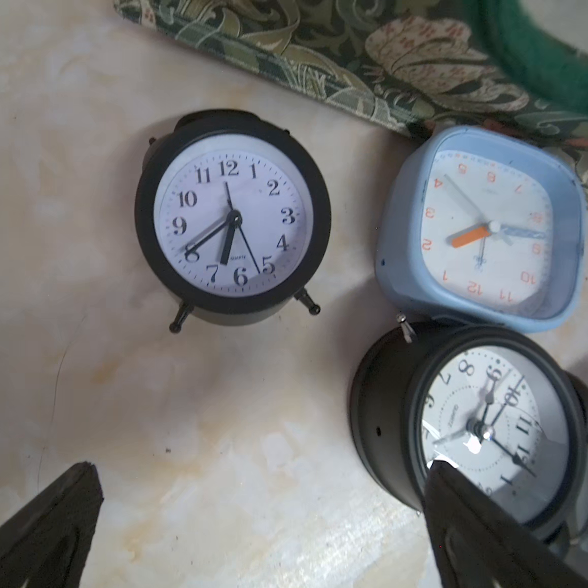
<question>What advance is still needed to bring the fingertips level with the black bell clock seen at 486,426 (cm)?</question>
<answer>4.4 cm more.</answer>
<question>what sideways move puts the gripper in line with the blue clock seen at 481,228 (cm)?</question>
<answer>For the blue clock seen at 481,228: 11.4 cm to the right.</answer>
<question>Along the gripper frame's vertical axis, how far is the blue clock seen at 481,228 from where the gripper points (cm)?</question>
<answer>In the tool frame, the vertical correction needed to align with the blue clock seen at 481,228 is 3.7 cm up.</answer>
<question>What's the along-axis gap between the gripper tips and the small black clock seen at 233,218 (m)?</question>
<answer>Something like 0.088 m.</answer>
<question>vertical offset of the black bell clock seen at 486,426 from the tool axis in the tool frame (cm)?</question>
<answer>In the tool frame, the vertical correction needed to align with the black bell clock seen at 486,426 is 2.7 cm down.</answer>
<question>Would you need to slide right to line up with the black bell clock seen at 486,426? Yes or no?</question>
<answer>Yes.</answer>
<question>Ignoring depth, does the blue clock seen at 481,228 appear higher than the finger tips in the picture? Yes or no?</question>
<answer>Yes.</answer>
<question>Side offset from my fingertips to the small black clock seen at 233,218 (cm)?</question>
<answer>Estimate: 1.0 cm to the left.</answer>
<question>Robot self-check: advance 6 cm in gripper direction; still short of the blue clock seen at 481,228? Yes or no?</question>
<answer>Yes.</answer>
